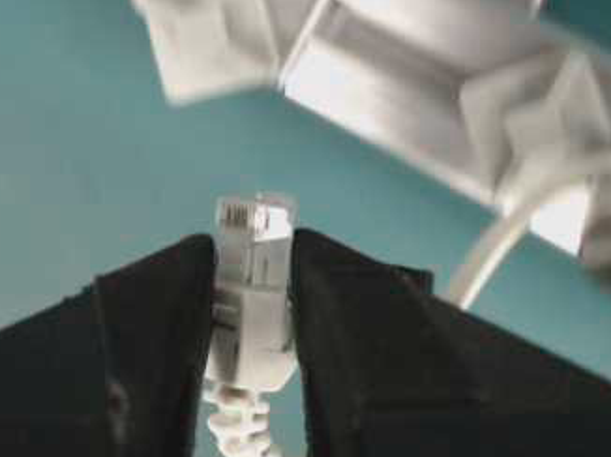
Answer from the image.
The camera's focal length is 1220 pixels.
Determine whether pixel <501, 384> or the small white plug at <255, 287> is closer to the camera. pixel <501, 384>
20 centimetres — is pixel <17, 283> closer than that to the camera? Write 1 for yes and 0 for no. 0
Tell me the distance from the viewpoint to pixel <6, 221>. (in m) 0.254 metres
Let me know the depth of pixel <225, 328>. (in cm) 15.9 centimetres
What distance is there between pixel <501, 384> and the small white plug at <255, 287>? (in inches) 2.7 inches
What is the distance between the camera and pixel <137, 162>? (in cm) 24.4 centimetres
